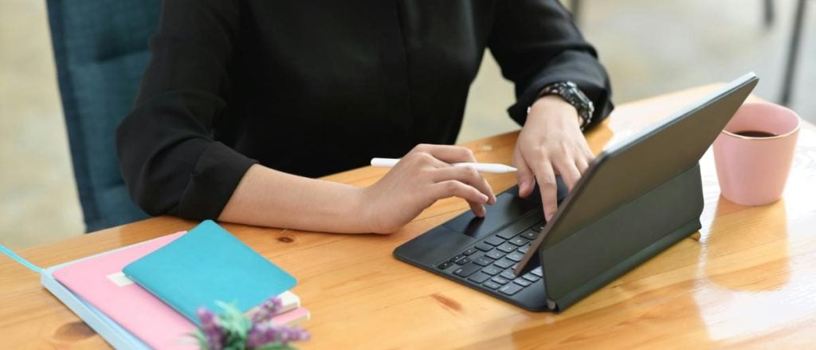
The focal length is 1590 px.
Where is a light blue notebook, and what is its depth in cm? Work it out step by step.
Pixel: (209, 273)
Edges: (126, 268), (294, 277)
Apparent size = sqrt((294 - 126)^2 + (277 - 268)^2) = 168 px
Physical size: about 15.7 cm
Distance from the camera = focal length * physical size / apparent size = 1590 * 15.7 / 168 = 148.6 cm
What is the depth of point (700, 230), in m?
1.647
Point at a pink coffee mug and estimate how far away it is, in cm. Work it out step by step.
Pixel: (755, 153)
Edges: (739, 203), (773, 104)
Apparent size = sqrt((773 - 739)^2 + (203 - 104)^2) = 105 px
Physical size: about 11.2 cm
Distance from the camera = focal length * physical size / apparent size = 1590 * 11.2 / 105 = 169.6 cm
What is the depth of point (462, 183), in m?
1.648
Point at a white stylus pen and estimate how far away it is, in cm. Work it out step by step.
Pixel: (476, 167)
Edges: (371, 160), (516, 170)
Apparent size = sqrt((516 - 371)^2 + (170 - 160)^2) = 145 px
Physical size: about 15.7 cm
Distance from the camera = focal length * physical size / apparent size = 1590 * 15.7 / 145 = 172.2 cm
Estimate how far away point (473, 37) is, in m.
2.052
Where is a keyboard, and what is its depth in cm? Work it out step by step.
Pixel: (497, 259)
Edges: (439, 269), (543, 228)
Apparent size = sqrt((543 - 439)^2 + (269 - 228)^2) = 112 px
Physical size: about 11.1 cm
Distance from the camera = focal length * physical size / apparent size = 1590 * 11.1 / 112 = 157.6 cm
